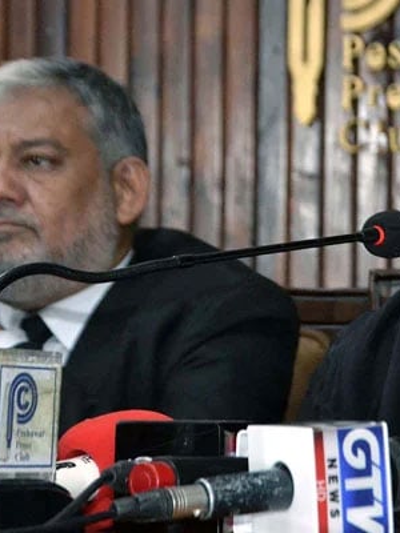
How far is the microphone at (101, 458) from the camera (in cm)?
239.7
